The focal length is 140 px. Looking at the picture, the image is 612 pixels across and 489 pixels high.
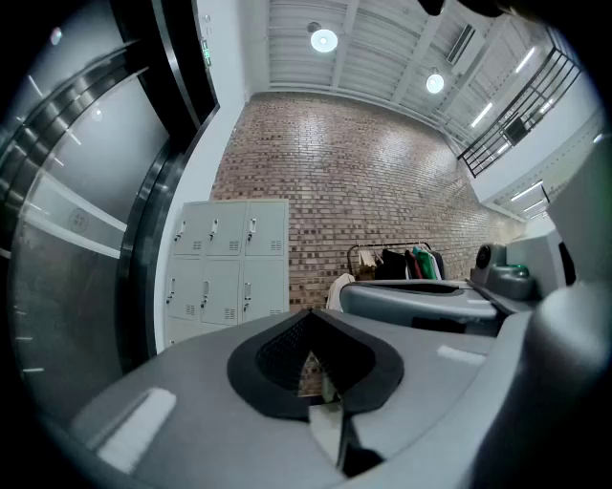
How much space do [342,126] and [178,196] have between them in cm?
267.2

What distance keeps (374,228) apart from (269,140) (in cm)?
189.5

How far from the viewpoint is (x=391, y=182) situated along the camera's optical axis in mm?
1805

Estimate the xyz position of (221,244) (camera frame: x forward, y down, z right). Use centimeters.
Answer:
(91.8, 0.8, -59.4)

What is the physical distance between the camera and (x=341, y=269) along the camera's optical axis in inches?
53.87

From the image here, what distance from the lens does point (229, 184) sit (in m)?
1.531

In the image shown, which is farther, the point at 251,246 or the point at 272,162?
the point at 272,162

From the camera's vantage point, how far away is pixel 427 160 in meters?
2.170

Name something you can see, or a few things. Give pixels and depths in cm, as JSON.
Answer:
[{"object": "locker bank", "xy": [228, 263], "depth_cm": 88.6}]

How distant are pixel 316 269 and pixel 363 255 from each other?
458 mm

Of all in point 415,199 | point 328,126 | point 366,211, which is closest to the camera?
point 366,211

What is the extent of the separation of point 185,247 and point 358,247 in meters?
1.533

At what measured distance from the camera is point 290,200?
5.079 ft

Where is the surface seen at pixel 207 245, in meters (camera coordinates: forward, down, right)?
(0.901, 0.021, -0.696)

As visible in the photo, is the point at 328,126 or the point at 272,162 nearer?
the point at 272,162

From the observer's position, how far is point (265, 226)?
99.3cm

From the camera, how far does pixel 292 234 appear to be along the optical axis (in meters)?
1.429

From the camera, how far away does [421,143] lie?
7.761 ft
